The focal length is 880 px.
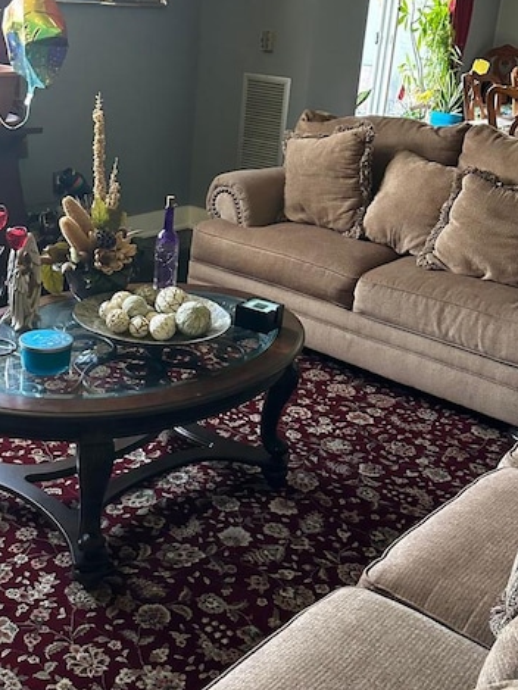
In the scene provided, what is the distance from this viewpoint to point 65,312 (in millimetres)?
2518

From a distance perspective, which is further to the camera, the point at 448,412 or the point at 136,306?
the point at 448,412

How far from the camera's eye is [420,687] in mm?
1363

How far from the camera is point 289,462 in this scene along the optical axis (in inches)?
112

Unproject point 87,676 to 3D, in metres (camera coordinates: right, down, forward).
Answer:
(-0.37, 0.71, 1.90)

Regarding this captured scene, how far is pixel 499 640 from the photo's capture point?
1.24 meters

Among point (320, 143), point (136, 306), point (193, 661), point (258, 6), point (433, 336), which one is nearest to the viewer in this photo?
point (193, 661)

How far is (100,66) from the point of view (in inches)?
181

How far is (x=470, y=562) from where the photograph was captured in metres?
1.66

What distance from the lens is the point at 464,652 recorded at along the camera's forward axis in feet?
4.78

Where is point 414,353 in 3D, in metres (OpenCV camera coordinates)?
(0.56, 0.03, 3.23)

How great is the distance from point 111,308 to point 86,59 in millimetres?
2598

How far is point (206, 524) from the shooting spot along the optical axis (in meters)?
2.46

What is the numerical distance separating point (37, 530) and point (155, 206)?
3.23m

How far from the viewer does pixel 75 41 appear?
4.42m

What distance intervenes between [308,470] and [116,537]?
0.71 metres

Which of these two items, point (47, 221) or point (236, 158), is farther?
point (236, 158)

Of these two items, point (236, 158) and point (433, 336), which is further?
point (236, 158)

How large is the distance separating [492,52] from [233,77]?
4465mm

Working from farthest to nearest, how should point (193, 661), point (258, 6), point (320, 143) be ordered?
point (258, 6)
point (320, 143)
point (193, 661)

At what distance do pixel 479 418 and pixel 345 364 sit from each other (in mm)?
582

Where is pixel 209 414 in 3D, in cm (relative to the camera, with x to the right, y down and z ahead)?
(-12, 17, 219)

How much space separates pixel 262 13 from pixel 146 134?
0.94 metres
